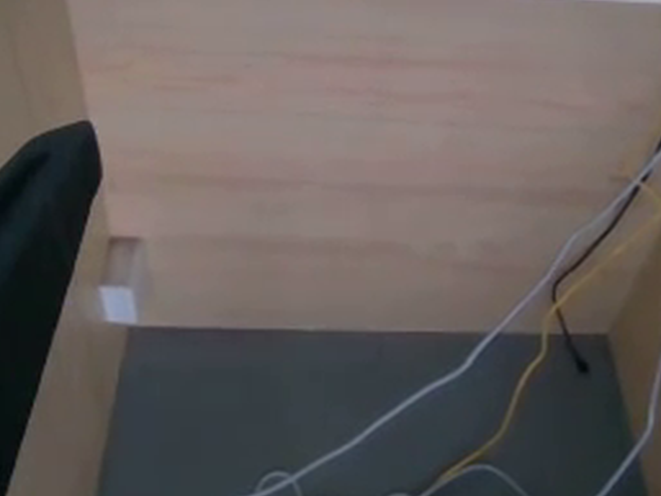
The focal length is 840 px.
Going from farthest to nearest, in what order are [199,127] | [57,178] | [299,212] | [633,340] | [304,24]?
[633,340] > [299,212] > [199,127] > [304,24] > [57,178]

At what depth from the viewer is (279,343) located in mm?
1295

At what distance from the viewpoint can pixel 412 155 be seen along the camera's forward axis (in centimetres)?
104.0

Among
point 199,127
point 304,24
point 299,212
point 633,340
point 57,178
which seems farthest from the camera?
point 633,340

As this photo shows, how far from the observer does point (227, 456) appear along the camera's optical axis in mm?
1190

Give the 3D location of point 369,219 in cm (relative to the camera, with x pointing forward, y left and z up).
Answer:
(112.5, -5.1, 3.8)

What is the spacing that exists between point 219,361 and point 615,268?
58.6cm

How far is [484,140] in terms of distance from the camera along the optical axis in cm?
102.3

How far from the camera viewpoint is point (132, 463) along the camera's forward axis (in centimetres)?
117.5

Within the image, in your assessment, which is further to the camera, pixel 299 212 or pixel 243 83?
pixel 299 212

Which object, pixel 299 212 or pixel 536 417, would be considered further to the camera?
pixel 536 417

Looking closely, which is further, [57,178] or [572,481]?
[572,481]

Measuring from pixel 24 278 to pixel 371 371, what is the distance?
1.189m

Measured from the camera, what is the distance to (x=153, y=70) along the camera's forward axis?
0.931 metres

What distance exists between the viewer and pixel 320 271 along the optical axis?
120.4 cm

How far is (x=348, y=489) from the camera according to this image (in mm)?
1173

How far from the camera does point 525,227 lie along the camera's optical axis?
1140 millimetres

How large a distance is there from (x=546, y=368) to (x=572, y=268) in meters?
0.175

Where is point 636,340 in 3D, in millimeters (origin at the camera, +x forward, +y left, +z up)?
(1220, -438, -132)

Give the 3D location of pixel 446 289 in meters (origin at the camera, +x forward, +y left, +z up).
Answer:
(1.243, -0.168, -0.059)

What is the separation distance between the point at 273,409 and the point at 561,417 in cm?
41.5

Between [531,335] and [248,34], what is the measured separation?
682mm

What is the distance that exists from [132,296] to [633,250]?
0.677m
